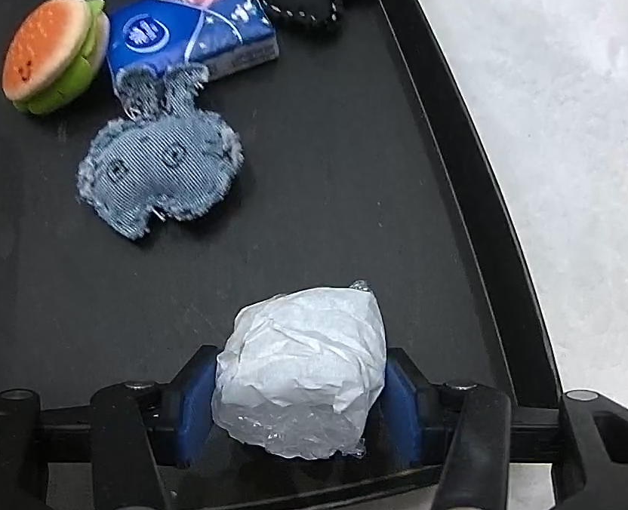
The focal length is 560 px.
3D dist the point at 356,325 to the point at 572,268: 4.1 inches
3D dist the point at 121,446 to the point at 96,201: 5.8 inches
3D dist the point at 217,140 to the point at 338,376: 4.7 inches
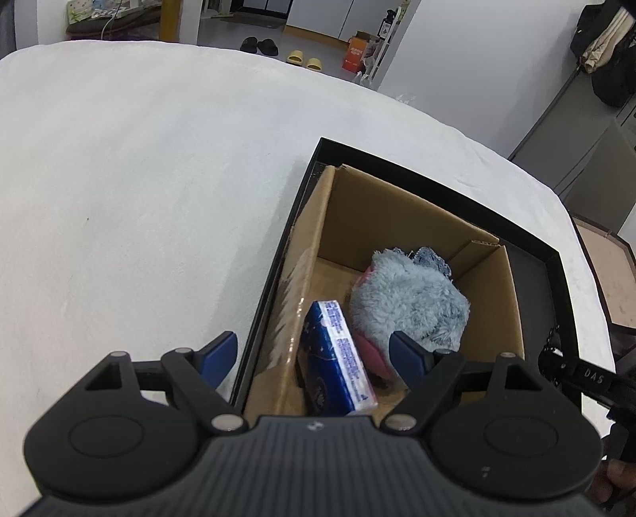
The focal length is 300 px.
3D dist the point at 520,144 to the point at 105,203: 74.9 inches
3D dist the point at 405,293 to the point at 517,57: 63.0 inches
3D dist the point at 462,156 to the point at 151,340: 22.6 inches
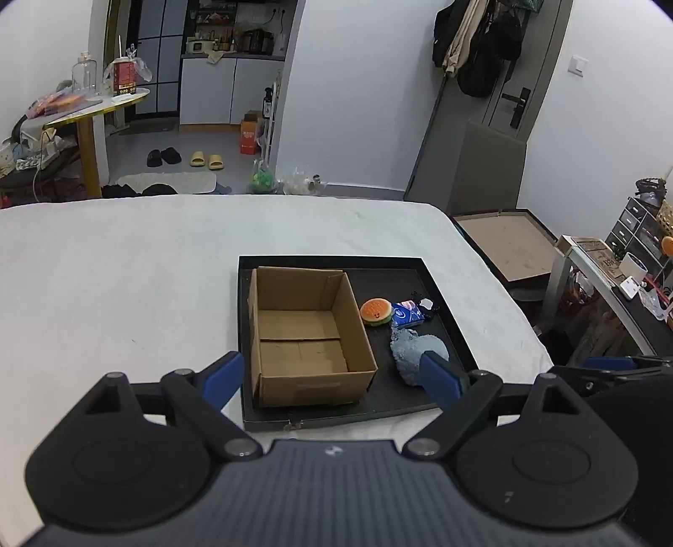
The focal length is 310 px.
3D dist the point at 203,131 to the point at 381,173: 65.7 inches
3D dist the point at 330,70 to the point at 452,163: 32.7 inches
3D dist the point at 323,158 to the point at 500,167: 40.9 inches
